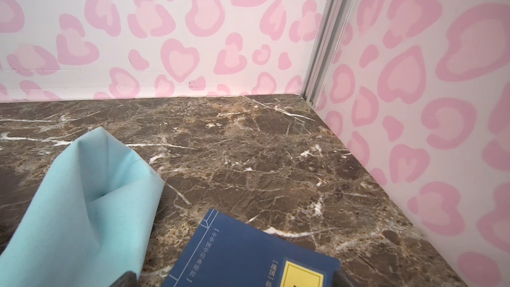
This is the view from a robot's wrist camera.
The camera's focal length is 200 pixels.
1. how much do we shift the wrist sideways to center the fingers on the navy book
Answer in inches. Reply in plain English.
Should be 0.2 in to the right.
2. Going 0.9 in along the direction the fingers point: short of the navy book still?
yep
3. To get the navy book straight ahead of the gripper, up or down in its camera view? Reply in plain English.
Down, in the camera frame.
